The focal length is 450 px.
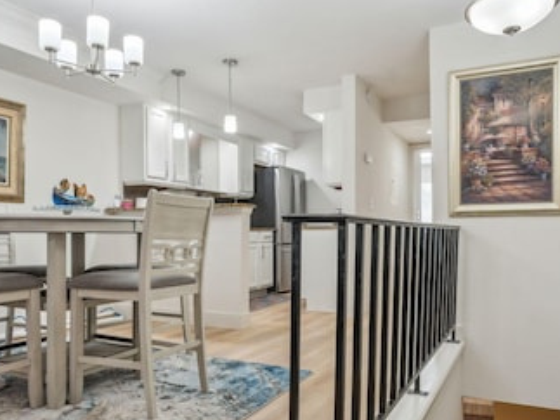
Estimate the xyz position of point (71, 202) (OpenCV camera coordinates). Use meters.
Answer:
(-1.16, -0.03, 2.62)

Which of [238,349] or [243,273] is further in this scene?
[243,273]

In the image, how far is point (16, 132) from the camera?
378cm

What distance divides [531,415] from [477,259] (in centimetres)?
165

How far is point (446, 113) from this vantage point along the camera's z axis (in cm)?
328

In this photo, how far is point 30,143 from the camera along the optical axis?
390 cm

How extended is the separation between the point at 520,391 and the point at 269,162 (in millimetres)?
4648

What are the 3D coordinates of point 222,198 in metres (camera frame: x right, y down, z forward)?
(-0.75, -0.13, 6.17)

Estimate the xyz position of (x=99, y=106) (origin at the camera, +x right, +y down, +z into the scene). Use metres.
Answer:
(-1.71, -0.97, 4.50)

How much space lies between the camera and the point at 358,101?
444cm

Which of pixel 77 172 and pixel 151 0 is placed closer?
pixel 151 0

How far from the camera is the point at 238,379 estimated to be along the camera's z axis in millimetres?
2336

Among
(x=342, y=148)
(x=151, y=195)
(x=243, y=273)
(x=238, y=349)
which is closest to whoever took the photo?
(x=151, y=195)

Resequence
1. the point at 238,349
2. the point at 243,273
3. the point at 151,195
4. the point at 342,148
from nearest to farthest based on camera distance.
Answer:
the point at 151,195 → the point at 238,349 → the point at 243,273 → the point at 342,148

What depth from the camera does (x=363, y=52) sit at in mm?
3924

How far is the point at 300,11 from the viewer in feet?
10.7

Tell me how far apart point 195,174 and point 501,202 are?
11.0 feet

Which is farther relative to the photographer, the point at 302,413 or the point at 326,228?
the point at 326,228

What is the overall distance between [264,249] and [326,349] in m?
3.03

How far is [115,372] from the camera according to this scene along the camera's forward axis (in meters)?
2.42

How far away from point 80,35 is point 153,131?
1.12 metres

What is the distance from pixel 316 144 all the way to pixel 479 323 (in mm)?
4352

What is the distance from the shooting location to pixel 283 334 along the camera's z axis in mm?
3492
